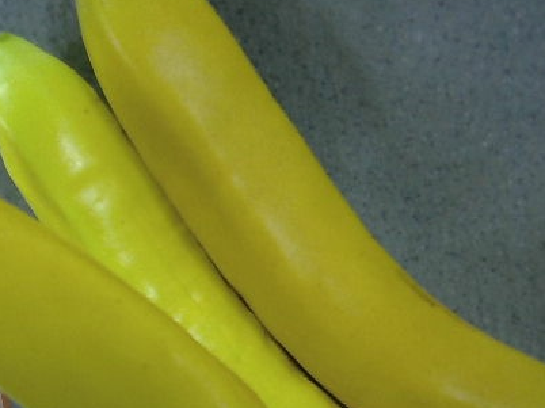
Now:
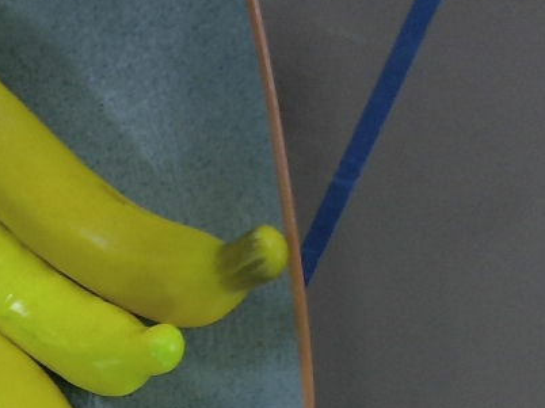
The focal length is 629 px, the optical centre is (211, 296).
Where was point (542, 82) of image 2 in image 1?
out of view
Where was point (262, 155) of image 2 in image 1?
out of view
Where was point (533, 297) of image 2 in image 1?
out of view
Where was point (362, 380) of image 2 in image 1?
out of view
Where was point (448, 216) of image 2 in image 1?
out of view
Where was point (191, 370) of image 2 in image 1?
out of view
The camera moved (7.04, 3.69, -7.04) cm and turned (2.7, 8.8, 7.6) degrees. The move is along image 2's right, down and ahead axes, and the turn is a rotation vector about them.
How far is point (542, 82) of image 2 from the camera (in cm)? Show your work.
In image 1: out of view, so can't triangulate
Depth by eye ≈ 25.8 cm
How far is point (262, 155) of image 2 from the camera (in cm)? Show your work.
In image 1: out of view, so can't triangulate
Depth by eye ≈ 22.9 cm
